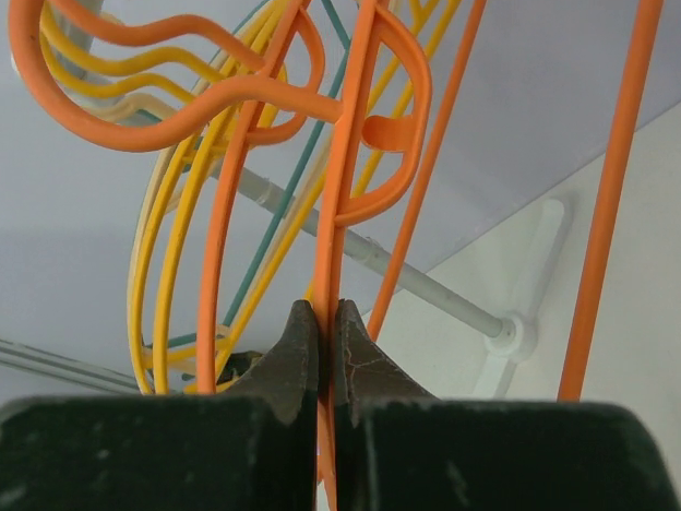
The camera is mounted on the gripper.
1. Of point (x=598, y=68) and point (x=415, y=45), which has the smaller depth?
point (x=415, y=45)
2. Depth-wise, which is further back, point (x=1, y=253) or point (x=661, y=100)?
point (x=1, y=253)
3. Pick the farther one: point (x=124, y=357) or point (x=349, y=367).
point (x=124, y=357)
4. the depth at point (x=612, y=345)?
roughly 49.2 cm
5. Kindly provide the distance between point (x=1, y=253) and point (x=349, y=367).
roughly 76.6 cm
